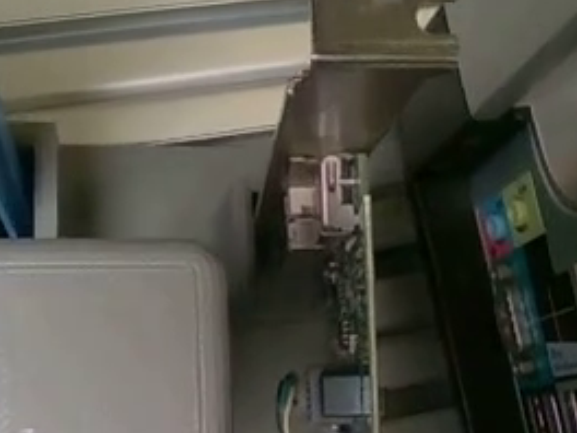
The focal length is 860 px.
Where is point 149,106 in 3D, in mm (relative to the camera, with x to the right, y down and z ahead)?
(-39, -31, 249)

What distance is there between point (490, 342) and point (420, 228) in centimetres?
3.7

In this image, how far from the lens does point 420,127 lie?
234 millimetres

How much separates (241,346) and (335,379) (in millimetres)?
93

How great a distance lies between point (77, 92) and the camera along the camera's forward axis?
247 millimetres

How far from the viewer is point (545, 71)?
0.182 metres

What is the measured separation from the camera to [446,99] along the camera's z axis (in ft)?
0.704

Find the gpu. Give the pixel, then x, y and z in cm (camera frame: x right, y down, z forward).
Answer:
[350,381], at (1.0, 2.6, 13.6)

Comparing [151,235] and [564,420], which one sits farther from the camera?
[151,235]

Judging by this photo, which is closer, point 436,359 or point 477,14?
point 477,14

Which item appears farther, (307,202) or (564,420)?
(564,420)

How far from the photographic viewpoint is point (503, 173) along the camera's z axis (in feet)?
0.723

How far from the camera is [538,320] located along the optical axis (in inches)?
8.30

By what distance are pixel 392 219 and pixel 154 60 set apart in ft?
0.269

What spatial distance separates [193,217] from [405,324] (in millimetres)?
66

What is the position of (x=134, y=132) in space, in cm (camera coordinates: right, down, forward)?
(-4.3, -2.3, 24.6)

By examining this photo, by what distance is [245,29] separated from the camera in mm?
262

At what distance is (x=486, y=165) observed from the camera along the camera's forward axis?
8.95 inches
